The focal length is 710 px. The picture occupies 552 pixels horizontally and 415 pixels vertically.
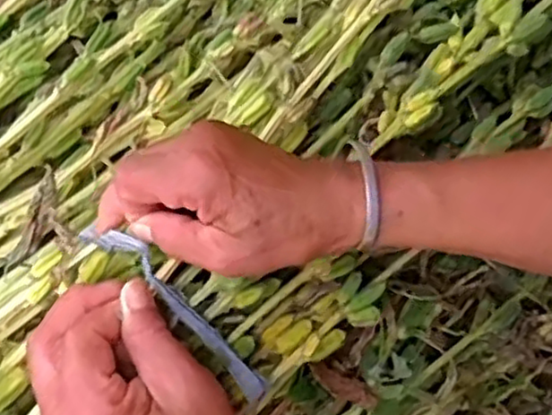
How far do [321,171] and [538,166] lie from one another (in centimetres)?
10.5

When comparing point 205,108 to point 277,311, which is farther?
point 205,108

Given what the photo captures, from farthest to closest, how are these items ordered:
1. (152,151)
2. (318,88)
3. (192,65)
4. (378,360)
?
(192,65) > (378,360) > (318,88) > (152,151)

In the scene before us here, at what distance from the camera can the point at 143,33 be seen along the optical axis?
0.512 meters

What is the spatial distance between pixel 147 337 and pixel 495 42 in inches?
10.33

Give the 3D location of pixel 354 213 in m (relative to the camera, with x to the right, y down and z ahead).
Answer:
(0.037, 0.003, 0.336)

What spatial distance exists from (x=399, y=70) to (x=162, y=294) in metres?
0.191

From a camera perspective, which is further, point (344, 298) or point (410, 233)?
point (344, 298)

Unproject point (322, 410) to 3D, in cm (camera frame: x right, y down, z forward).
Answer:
(3.0, 13.3, 46.7)

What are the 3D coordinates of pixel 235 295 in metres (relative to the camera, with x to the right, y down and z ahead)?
(-0.022, 0.048, 0.386)

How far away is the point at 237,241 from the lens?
32.7 centimetres

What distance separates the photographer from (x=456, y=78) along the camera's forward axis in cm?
41.1

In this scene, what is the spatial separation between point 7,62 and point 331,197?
29.8 cm

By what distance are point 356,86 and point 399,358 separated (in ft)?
0.597

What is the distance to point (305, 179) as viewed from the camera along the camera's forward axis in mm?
337

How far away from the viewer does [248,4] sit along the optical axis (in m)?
0.564

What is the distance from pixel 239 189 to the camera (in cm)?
31.8

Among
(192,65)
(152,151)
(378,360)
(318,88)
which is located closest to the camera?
(152,151)

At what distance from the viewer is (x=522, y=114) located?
478 mm

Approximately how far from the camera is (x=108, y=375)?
0.310 meters

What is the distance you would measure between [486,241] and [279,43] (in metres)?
0.207

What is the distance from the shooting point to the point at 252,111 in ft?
1.331
